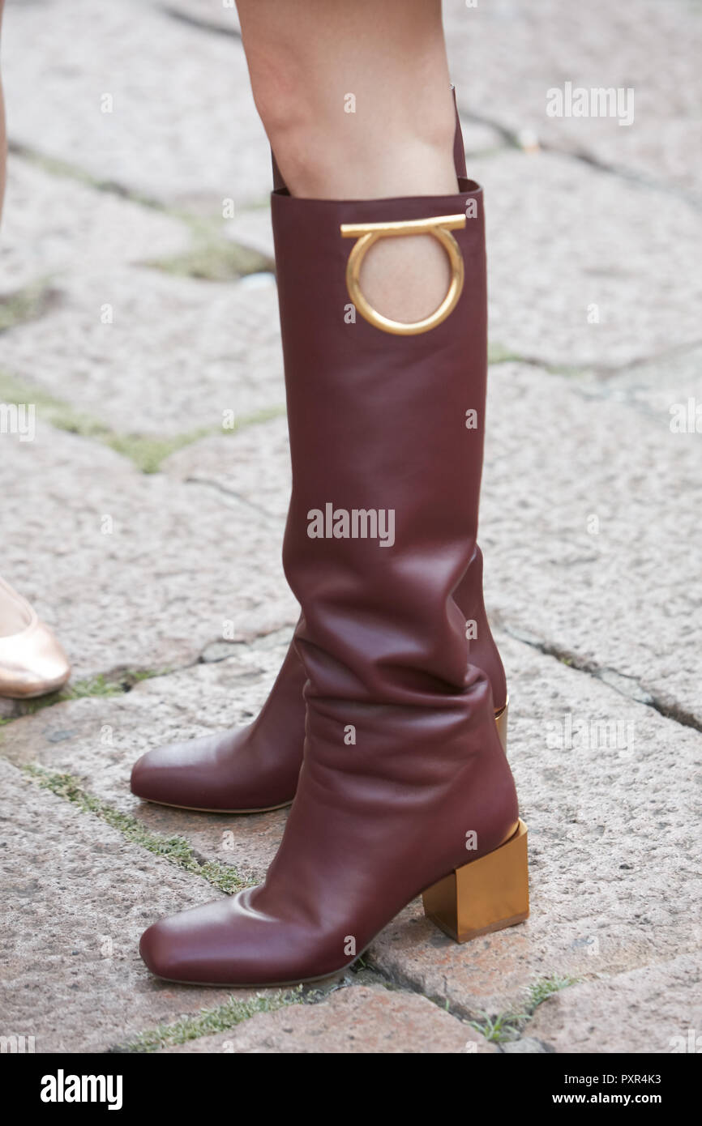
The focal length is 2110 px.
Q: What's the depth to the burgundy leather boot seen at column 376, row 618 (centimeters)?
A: Roughly 116.6 centimeters from the viewpoint.
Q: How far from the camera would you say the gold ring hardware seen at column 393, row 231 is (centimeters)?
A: 111.3 centimeters from the camera.
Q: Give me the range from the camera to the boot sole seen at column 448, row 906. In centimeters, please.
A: Close to 123.8 centimeters.
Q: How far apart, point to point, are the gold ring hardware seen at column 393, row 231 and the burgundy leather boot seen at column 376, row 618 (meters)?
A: Estimated: 0.213 meters.
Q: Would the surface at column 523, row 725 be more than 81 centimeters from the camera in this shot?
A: yes
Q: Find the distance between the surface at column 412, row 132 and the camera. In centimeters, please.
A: Close to 112.8 centimeters.
